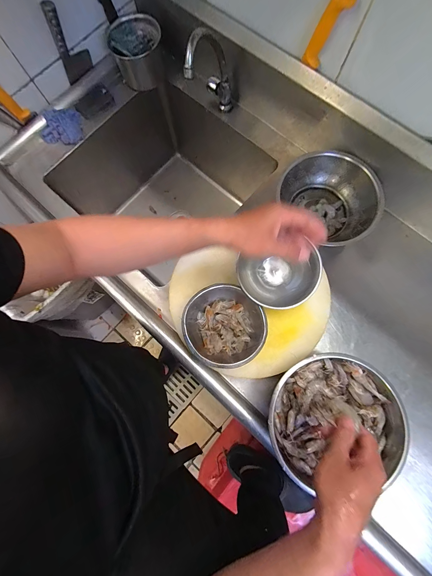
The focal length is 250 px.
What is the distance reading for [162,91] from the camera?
2.529 ft

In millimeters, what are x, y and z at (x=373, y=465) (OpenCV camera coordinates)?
(196, 221, 313)

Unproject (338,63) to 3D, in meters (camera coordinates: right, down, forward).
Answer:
(0.253, -0.465, 0.521)

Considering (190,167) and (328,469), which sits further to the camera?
(190,167)

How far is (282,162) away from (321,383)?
0.594 metres

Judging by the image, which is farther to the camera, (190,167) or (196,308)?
(190,167)

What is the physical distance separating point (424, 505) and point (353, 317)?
0.436 m

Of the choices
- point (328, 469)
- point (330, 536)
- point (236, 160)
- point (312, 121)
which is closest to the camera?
point (330, 536)

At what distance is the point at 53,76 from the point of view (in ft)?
2.336

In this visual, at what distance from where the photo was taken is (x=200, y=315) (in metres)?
0.546

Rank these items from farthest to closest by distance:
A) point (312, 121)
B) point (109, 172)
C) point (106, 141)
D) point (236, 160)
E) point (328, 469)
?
point (236, 160) > point (109, 172) > point (106, 141) > point (312, 121) > point (328, 469)

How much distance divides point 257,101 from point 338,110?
24.1 cm

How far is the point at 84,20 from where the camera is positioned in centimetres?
66.1

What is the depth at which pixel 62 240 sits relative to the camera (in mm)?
339

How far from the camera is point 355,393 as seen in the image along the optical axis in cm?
51.2

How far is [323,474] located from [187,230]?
37.1cm

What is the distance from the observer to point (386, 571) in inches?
27.73

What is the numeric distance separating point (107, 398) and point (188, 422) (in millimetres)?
1148

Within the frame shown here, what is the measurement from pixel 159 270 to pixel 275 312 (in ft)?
1.995

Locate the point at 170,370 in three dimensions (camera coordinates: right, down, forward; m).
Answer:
(-0.237, 0.425, 1.299)

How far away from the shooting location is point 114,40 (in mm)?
697

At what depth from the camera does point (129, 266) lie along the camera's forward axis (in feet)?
1.292

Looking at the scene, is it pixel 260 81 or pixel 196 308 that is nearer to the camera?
pixel 196 308
